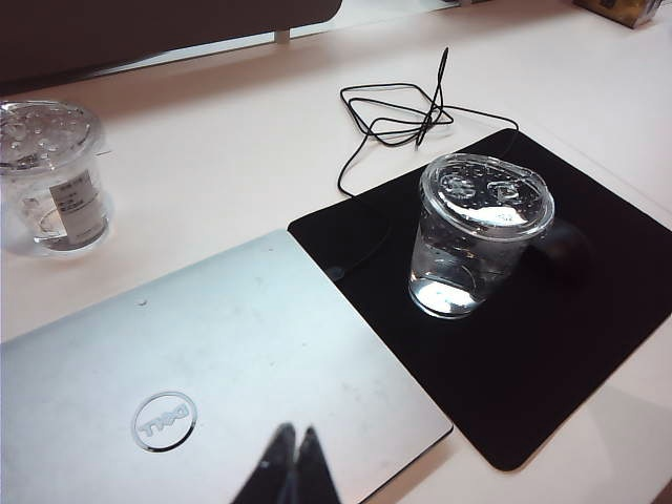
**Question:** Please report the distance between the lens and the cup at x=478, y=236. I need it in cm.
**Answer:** 32.5

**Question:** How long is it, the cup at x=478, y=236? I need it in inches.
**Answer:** 5.1

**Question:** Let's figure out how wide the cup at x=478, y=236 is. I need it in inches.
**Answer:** 3.2

